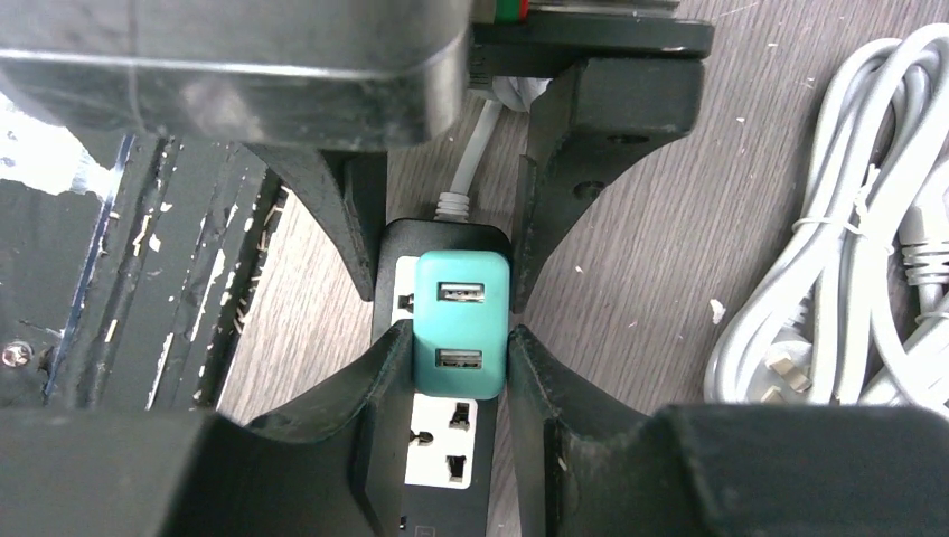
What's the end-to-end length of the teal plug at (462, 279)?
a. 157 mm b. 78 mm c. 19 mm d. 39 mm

d.

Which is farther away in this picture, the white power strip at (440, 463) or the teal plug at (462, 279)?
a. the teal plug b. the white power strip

b.

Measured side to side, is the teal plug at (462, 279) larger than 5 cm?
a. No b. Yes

a.

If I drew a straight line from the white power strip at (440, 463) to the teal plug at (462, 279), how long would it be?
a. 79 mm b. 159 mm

a.

